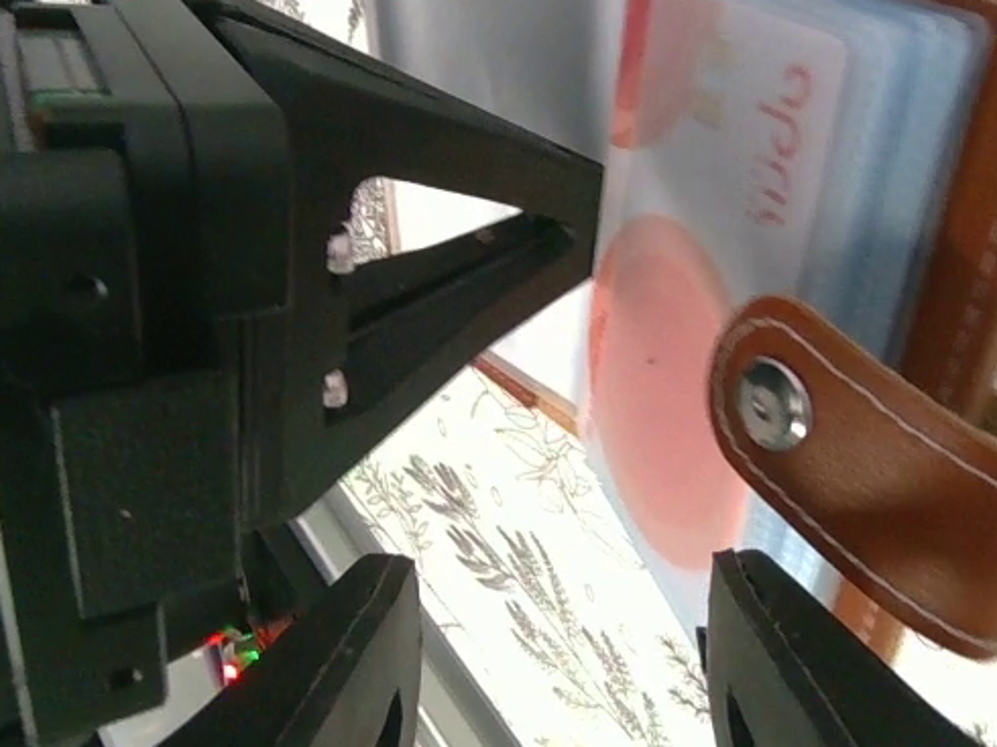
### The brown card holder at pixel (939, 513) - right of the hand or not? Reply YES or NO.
YES.

